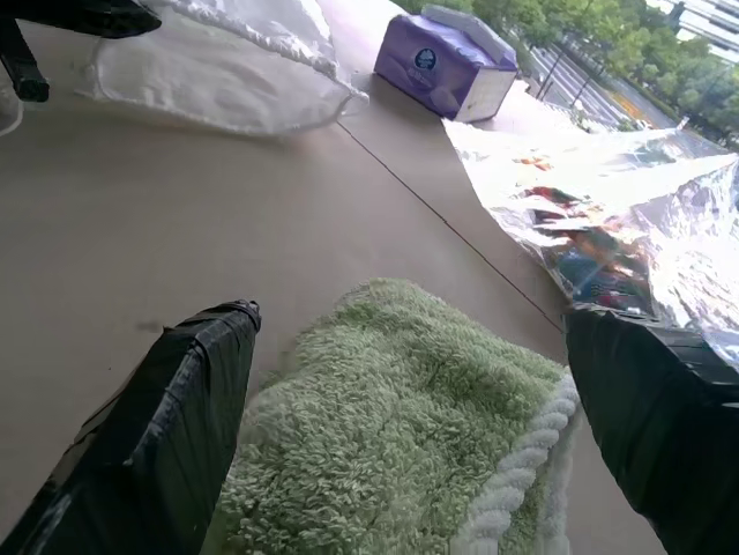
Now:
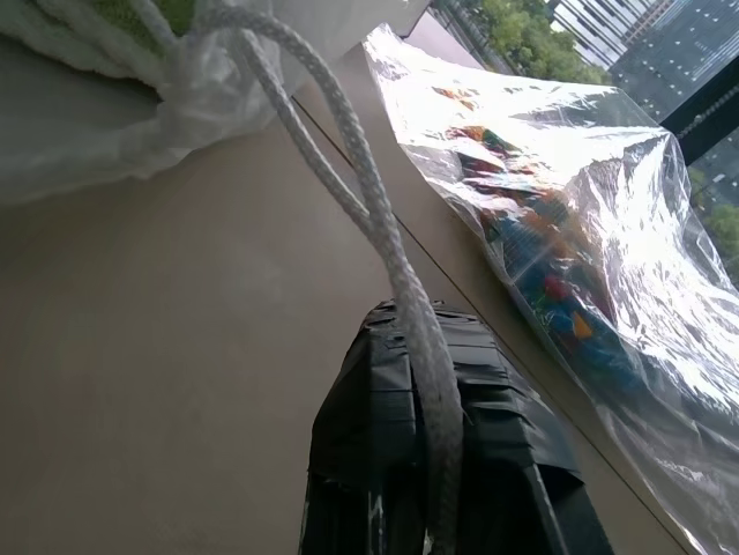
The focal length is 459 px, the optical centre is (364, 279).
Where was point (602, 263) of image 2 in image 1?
[647, 275]
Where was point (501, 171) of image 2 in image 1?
[562, 217]
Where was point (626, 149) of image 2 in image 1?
[681, 186]
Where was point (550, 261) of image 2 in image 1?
[600, 279]
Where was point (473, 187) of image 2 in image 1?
[540, 231]
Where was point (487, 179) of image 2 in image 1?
[551, 225]
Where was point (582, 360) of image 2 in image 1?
hidden
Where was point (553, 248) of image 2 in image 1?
[602, 269]
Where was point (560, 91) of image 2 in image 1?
[625, 142]
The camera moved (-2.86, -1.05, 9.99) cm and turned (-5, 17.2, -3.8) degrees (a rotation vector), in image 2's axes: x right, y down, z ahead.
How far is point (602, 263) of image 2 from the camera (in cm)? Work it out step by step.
In image 1: (647, 275)
Lens distortion: small
Corrected for the turn = (647, 275) rotated by (5, -17.2, 3.8) degrees = (484, 250)
Shift in x = 484 - 602 = -118 px
Pixels from centre = 484 - 364 = 120 px
Depth = (focal length * move right - pixels from centre * move ahead) / shift = (459 * (-2.86) - 120 * 9.99) / (-118) = (-1312.74 - 1198.8) / (-118) = -2511.54 / (-118) = 21.3 cm
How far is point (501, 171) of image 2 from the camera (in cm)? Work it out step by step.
In image 1: (562, 217)
Lens distortion: small
Corrected for the turn = (562, 217) rotated by (5, -17.2, 3.8) degrees = (420, 190)
Shift in x = 420 - 501 = -81 px
Pixels from centre = 420 - 364 = 56 px
Depth = (focal length * move right - pixels from centre * move ahead) / shift = (459 * (-2.86) - 56 * 9.99) / (-81) = (-1312.74 - 559.44) / (-81) = -1872.18 / (-81) = 23.1 cm
